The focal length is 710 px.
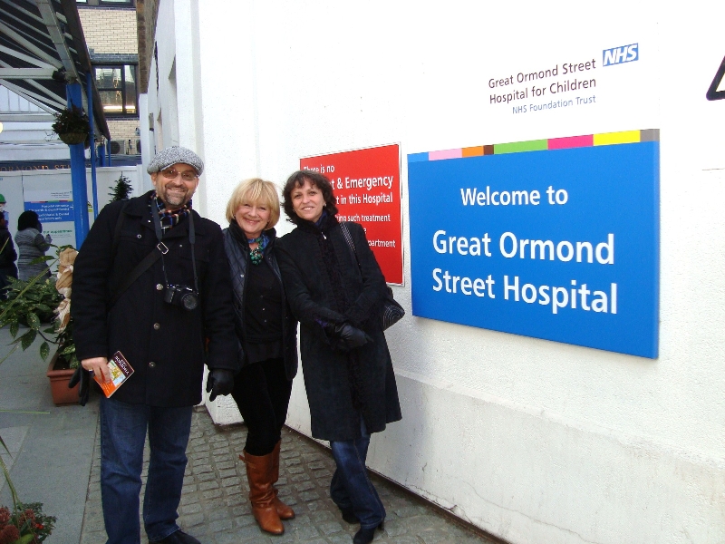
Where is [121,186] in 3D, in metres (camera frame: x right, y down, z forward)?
(-4.12, -1.47, 12.16)

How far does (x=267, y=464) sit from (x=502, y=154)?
1.91 m

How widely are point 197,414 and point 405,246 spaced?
268cm

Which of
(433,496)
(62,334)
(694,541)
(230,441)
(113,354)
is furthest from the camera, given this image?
(62,334)

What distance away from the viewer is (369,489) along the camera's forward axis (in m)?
3.40

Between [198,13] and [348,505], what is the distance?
3542mm

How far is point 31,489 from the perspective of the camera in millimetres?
4164

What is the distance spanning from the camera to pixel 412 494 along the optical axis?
3.90 meters

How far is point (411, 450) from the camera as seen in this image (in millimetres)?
3893

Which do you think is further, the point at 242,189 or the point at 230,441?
the point at 230,441

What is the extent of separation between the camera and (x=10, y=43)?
28.8 feet

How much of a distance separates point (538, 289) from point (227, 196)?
2874mm

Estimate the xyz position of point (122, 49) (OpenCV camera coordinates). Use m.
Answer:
(-7.92, -7.35, 23.45)

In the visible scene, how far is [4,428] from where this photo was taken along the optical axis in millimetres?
5320

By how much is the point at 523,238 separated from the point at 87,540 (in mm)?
2542

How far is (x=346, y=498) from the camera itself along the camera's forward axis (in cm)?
364

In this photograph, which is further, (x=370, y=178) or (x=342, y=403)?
(x=370, y=178)

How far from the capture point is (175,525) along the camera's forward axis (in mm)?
3377

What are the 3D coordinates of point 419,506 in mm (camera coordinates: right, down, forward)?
(303, 1253, 3797)

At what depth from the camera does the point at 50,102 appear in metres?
12.4

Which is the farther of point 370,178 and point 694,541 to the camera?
point 370,178

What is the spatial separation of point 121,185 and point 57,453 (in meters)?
8.11

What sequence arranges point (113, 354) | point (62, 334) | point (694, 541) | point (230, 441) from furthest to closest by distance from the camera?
point (62, 334) → point (230, 441) → point (113, 354) → point (694, 541)
